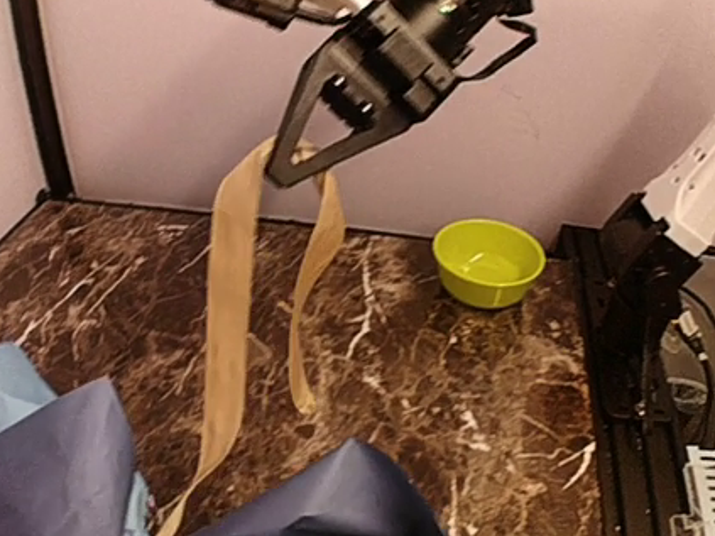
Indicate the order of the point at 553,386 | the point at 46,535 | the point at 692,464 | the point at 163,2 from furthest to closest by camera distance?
1. the point at 163,2
2. the point at 553,386
3. the point at 692,464
4. the point at 46,535

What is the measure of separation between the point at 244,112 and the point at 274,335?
0.314 meters

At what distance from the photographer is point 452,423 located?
0.465 m

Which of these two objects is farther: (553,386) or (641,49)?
(641,49)

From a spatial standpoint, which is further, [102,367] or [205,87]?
[205,87]

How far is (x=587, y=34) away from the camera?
0.569 meters

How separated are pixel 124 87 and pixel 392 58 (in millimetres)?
554

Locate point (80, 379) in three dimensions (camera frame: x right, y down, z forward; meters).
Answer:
(-0.257, 0.101, 0.488)

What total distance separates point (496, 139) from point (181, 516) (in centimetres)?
52.6

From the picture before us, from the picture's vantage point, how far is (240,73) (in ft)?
2.219

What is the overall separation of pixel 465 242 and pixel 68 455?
0.450m

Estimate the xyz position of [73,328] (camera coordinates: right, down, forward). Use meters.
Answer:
(-0.290, 0.060, 0.542)

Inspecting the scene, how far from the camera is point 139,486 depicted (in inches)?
13.97

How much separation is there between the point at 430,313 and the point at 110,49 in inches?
20.90

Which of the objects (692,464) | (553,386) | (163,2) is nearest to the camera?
(692,464)

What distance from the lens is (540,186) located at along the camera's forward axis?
0.690m

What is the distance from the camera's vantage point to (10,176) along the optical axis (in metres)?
0.708

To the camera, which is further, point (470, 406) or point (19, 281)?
point (19, 281)

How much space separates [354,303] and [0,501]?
0.387m

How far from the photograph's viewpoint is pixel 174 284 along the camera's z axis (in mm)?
600

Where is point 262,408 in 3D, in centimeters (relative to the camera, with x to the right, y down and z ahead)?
(-8.0, 11.7, 47.4)

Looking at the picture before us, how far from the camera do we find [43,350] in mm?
514

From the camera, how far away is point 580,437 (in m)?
0.450
